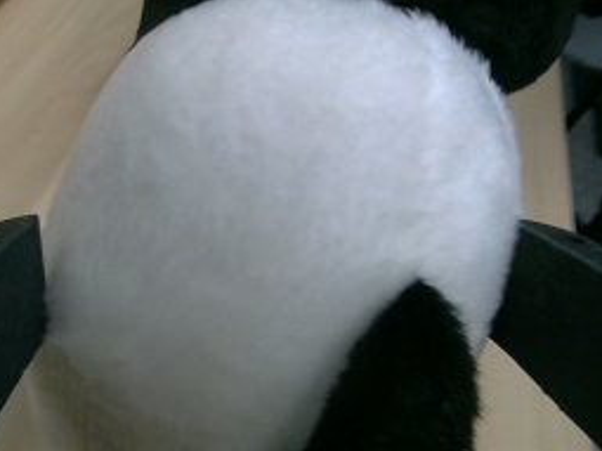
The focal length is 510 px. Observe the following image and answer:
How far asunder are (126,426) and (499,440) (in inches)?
6.19

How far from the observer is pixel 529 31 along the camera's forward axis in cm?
13.7

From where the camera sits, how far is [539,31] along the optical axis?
0.454ft

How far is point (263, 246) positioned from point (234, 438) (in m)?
0.03

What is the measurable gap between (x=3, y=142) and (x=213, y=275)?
0.19 m

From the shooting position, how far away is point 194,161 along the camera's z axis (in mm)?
90

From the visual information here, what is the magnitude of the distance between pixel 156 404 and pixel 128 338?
0.038 ft

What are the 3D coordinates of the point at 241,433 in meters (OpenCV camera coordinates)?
(-0.009, 0.031, 0.078)

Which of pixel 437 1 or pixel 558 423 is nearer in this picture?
pixel 437 1

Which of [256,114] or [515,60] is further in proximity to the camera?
[515,60]

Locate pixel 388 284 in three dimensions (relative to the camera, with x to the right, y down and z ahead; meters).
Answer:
(0.012, 0.008, 0.075)

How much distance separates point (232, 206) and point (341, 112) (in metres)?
0.02

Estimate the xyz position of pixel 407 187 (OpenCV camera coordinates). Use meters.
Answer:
(0.015, -0.006, 0.078)

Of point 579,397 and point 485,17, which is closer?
point 579,397

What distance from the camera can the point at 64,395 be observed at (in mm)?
90

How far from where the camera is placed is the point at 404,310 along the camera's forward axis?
0.242 feet

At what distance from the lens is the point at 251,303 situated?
7.4cm

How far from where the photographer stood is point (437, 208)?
8.7cm

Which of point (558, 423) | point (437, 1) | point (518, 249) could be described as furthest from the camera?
point (558, 423)

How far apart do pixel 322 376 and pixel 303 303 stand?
0.036 feet

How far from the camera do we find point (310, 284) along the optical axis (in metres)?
0.07

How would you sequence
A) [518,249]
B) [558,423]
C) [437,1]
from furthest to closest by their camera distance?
[558,423] → [437,1] → [518,249]

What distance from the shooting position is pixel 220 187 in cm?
8.9
